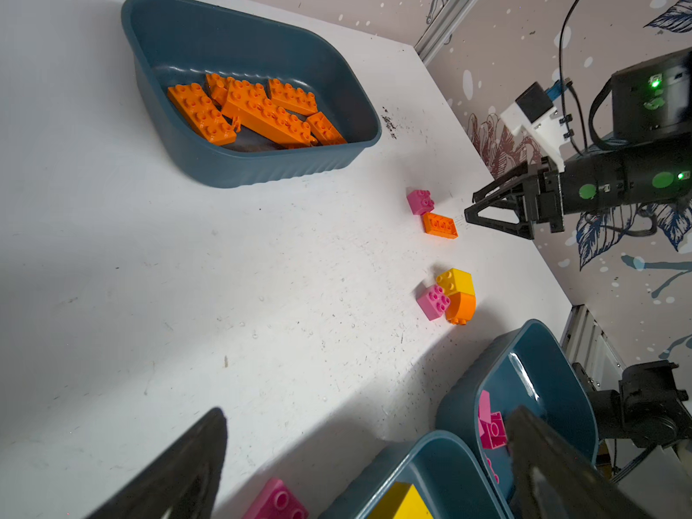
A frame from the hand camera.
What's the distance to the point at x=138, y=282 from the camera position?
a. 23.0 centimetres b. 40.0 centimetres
a. 23.0 centimetres

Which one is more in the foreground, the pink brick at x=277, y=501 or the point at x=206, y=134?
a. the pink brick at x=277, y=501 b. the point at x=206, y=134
a. the pink brick at x=277, y=501

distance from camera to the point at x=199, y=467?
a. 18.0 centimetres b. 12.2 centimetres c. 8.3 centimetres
c. 8.3 centimetres

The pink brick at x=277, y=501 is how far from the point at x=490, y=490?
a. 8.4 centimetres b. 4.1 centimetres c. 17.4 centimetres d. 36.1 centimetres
c. 17.4 centimetres

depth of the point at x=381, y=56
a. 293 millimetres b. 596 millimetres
b. 596 millimetres

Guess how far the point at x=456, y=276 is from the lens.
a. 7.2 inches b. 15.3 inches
b. 15.3 inches

